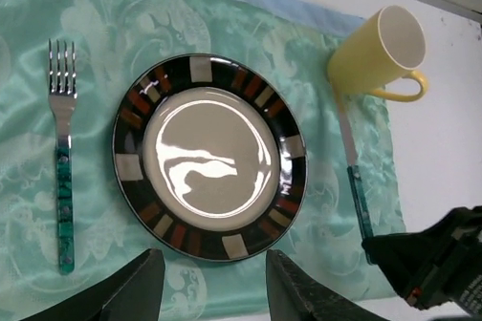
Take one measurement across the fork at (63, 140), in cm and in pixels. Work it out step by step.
Physical size ≈ 22.0 cm
Edge pixels: (63, 41), (63, 273)
Apparent size = 273 − 41 = 232 px
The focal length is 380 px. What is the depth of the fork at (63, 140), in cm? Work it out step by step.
Distance from the camera = focal length × physical size ÷ apparent size = 380 × 22.0 ÷ 232 = 36.0 cm
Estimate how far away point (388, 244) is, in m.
0.38
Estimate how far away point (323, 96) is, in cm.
48.4
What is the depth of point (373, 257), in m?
0.40
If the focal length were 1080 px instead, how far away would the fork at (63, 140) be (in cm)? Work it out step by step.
Distance from the camera = focal length × physical size ÷ apparent size = 1080 × 22.0 ÷ 232 = 102.4 cm
